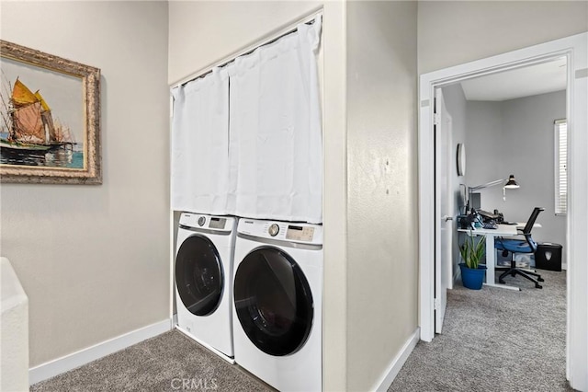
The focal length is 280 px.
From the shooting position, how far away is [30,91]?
173 cm

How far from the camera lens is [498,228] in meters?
3.69

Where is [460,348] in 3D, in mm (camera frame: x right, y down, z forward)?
(1258, 1147, 2135)

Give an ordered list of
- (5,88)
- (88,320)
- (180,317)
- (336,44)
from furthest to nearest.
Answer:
(180,317) > (88,320) > (5,88) > (336,44)

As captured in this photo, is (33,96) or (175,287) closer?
(33,96)

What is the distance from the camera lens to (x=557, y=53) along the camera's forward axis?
170 centimetres

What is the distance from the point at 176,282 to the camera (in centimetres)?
230

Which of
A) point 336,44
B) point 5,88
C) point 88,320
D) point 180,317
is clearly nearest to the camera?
point 336,44

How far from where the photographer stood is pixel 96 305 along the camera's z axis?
1996 millimetres

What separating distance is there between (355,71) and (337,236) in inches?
32.1

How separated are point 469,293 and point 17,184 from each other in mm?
4246

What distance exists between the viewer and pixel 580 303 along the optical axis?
1651 millimetres

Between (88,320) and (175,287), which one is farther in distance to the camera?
(175,287)

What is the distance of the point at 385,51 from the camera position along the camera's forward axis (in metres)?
1.72

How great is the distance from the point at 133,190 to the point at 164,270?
710 millimetres

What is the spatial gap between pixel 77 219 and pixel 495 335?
10.8 feet

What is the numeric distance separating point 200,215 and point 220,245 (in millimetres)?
360

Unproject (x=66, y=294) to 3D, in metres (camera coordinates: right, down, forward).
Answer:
(-1.50, 0.65, 1.86)

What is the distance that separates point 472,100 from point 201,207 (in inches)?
205

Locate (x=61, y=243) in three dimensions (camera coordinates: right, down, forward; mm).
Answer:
(-1516, 308, 1842)

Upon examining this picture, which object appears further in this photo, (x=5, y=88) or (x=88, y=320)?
(x=88, y=320)

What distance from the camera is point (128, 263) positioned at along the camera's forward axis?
2.16m

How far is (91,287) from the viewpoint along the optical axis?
1974mm
